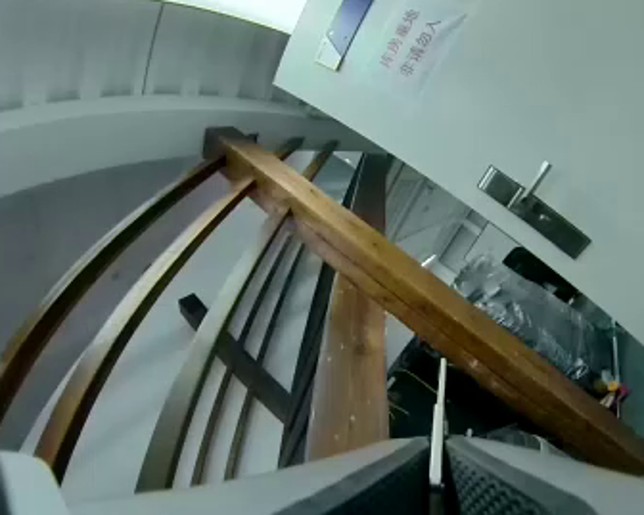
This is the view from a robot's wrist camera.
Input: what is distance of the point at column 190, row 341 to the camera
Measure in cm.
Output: 217.3 cm.
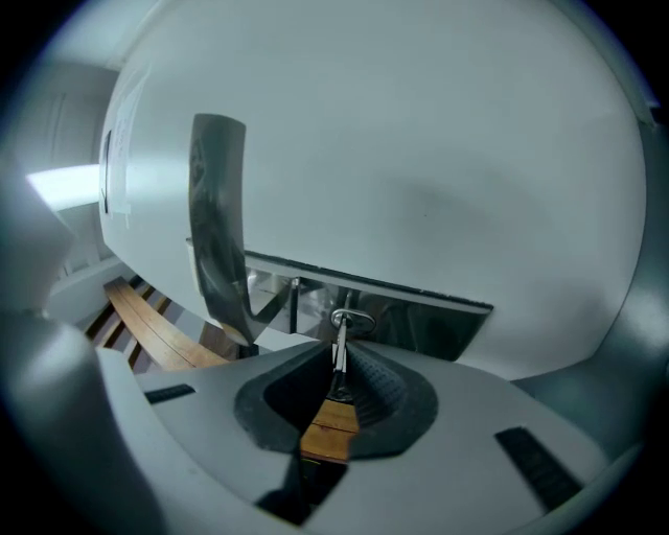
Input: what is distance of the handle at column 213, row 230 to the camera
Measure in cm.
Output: 7.1 cm.
